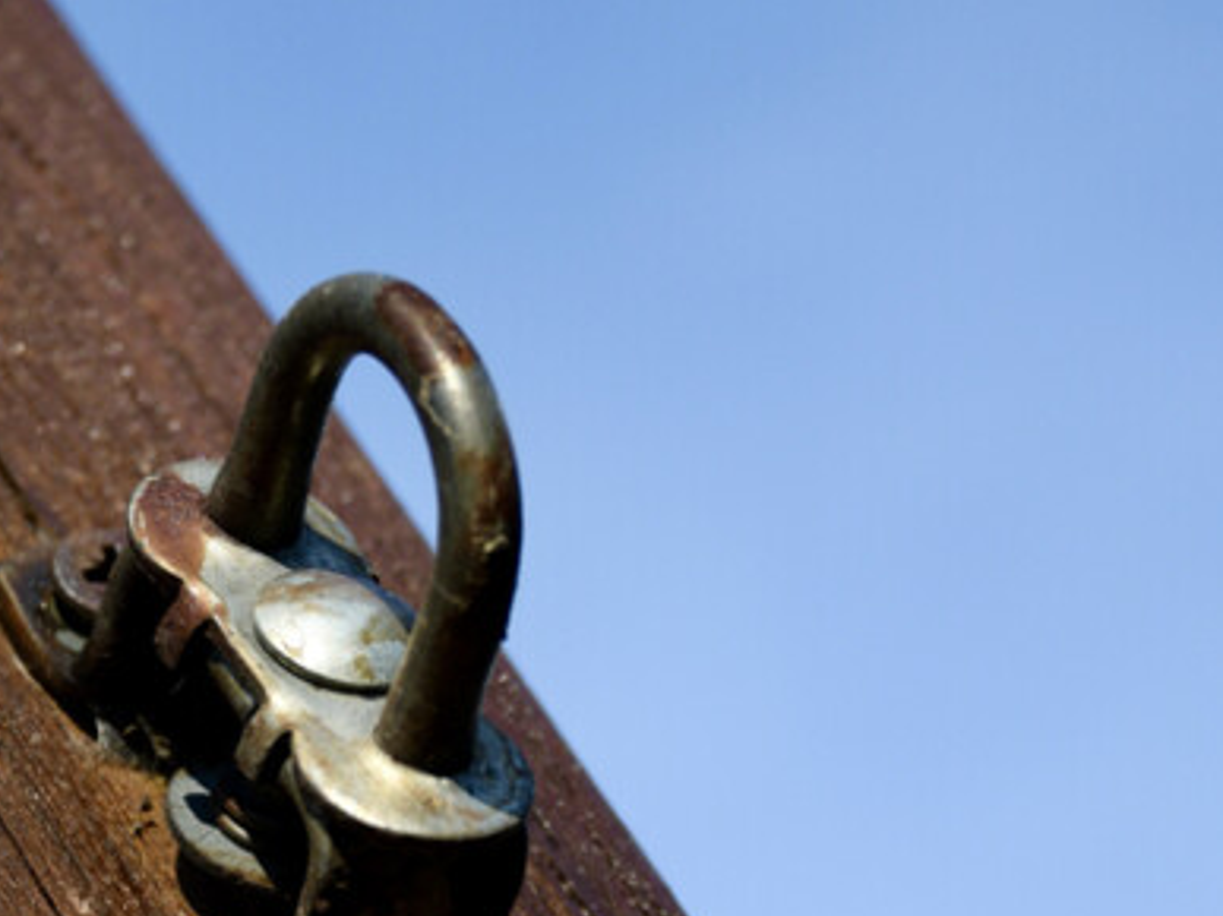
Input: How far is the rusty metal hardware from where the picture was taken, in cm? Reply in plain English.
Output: The distance from the camera to the rusty metal hardware is 27cm.
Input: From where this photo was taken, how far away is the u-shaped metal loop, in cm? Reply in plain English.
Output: The camera sees the u-shaped metal loop at a depth of 26cm.
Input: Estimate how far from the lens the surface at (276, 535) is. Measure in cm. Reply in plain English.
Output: The estimated depth of the surface at (276, 535) from the camera is 29cm.
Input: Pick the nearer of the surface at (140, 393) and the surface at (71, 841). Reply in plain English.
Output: Measured from the camera, the closer of the surface at (140, 393) and the surface at (71, 841) is the surface at (71, 841).
